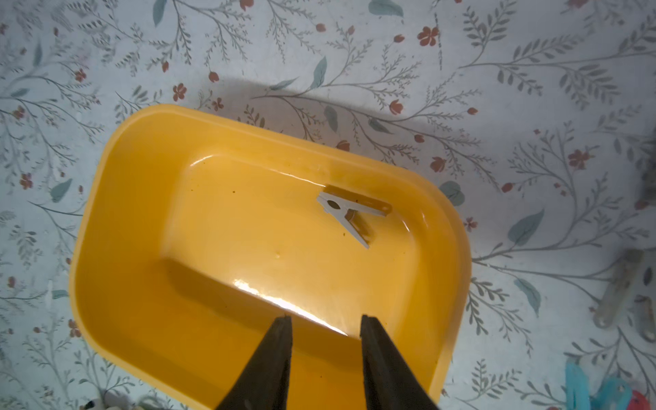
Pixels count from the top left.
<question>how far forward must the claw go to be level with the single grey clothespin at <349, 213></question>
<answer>10.5 centimetres</answer>
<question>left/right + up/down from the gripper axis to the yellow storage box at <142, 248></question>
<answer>left 16.2 centimetres, down 3.7 centimetres</answer>
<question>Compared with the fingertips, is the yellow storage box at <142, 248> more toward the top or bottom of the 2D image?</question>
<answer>top</answer>
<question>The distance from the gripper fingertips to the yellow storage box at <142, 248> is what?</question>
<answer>19.3 centimetres</answer>
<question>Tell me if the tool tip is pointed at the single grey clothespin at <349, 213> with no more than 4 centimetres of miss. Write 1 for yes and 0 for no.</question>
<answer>1</answer>
